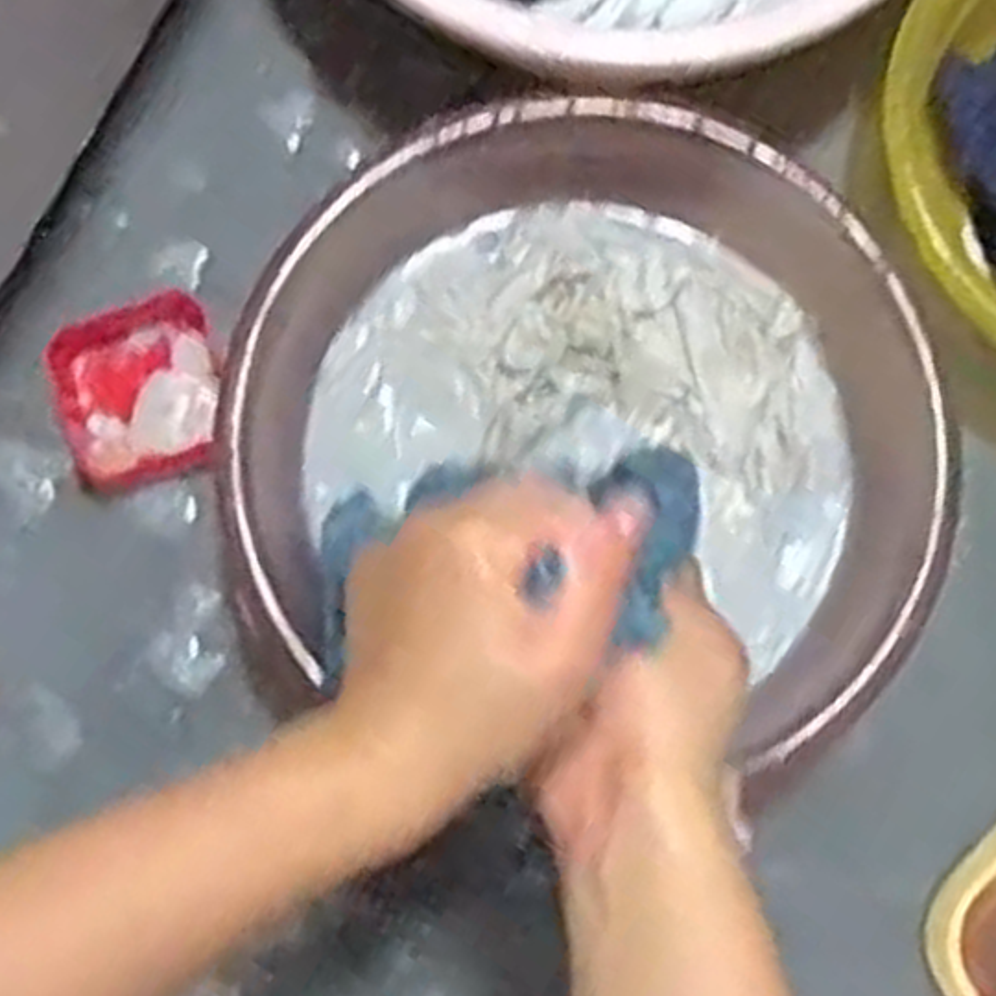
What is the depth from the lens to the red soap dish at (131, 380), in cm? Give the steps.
Edge pixels: (112, 308), (163, 481)
True size across the view: about 10.0 cm
Apparent size = sqrt((163 - 112)^2 + (481 - 308)^2) = 180 px
Focal length: about 1470 px
Depth = focal length * true size / apparent size = 1470 * 10.0 / 180 = 81.7 cm
